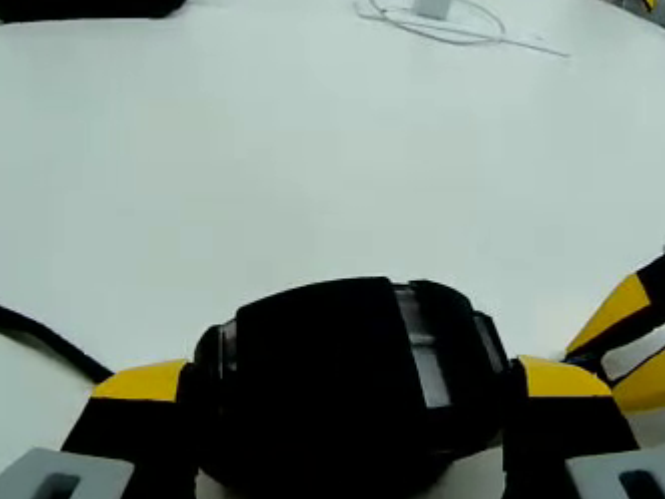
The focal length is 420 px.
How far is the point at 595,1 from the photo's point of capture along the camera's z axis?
0.88 metres

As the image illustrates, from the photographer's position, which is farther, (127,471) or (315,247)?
(315,247)

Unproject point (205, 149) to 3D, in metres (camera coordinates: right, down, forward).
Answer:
(-0.076, -0.057, 0.238)

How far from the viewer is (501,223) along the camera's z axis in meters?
0.24

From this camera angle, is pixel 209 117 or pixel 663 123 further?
pixel 663 123

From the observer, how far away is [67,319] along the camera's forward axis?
0.520 ft

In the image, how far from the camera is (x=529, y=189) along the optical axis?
0.856 feet

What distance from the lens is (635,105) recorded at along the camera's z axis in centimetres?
40.7

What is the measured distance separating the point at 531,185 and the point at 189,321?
0.750 ft

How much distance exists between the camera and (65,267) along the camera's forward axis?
0.568 feet

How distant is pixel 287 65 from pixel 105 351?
25.6cm

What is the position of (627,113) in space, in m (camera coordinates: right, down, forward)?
(0.343, -0.143, 0.387)

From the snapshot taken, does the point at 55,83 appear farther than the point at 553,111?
No

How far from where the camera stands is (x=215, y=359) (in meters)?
0.10

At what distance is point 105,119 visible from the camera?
24.0 centimetres

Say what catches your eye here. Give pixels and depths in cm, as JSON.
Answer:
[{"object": "tape measure case", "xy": [353, 373], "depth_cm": 8.2}]

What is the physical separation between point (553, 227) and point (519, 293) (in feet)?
0.21

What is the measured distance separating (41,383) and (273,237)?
0.13 m
